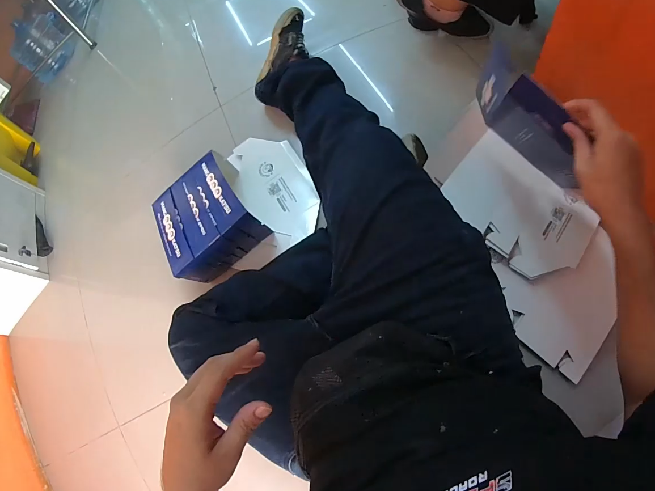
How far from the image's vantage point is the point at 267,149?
0.748m

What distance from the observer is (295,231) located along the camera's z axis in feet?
2.254

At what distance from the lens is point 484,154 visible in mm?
620

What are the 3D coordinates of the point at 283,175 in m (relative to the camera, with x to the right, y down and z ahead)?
(-0.095, -0.149, 0.729)

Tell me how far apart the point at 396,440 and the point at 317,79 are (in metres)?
0.640

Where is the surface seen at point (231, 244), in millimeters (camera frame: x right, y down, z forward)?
(-181, -4, 640)

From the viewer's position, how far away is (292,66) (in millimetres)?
686

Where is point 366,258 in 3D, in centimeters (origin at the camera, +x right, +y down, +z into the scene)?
(5.0, 1.7, 43.9)

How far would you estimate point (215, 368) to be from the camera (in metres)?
0.265

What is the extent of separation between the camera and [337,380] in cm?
35.7

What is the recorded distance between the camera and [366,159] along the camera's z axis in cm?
46.9

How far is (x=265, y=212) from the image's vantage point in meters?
0.715

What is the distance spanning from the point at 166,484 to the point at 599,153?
51.5 cm

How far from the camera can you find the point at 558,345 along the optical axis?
0.502 metres

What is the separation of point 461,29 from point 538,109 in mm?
593

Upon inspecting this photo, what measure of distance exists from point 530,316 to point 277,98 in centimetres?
65.4

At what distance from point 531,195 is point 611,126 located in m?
0.371

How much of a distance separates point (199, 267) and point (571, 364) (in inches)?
27.61
